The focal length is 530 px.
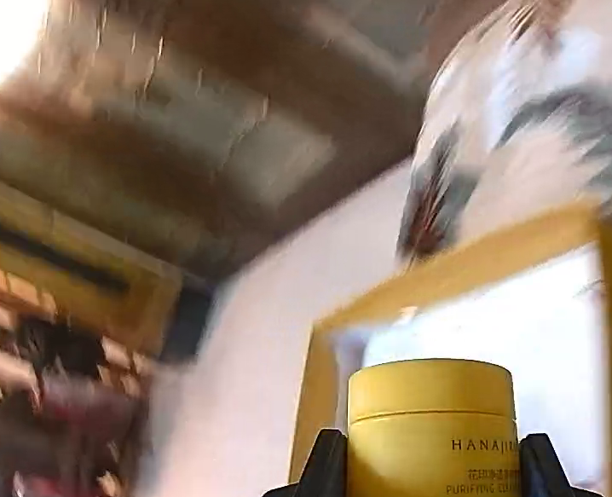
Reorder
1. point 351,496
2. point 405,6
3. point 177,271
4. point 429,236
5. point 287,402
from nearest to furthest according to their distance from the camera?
point 351,496, point 429,236, point 405,6, point 287,402, point 177,271

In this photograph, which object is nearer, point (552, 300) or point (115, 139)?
point (552, 300)

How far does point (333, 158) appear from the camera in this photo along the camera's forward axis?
1.600 metres

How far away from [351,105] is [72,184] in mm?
1406

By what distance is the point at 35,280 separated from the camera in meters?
2.701

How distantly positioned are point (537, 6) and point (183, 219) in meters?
1.989

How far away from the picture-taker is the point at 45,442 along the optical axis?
2.939 meters

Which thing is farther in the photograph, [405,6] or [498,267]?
[405,6]

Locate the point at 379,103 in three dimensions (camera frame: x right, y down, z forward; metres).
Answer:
(0.177, -0.379, 1.337)

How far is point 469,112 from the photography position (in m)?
0.394

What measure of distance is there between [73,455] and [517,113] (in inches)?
135.55

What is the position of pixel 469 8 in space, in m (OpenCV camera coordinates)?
(0.149, -0.248, 0.479)

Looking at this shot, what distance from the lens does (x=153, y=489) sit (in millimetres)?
2753

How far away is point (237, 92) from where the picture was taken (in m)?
1.451

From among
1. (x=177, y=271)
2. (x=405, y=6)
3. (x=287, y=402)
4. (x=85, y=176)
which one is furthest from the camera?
(x=177, y=271)

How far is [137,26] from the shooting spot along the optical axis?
1.295m

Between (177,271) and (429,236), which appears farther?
(177,271)

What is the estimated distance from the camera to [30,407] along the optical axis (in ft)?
9.638

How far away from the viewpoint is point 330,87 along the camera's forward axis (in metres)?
1.338

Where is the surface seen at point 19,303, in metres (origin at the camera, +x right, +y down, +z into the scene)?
(-1.750, 0.253, 2.846)

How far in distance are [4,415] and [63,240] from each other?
1.232m

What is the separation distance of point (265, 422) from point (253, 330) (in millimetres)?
495

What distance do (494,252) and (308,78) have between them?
1.169m
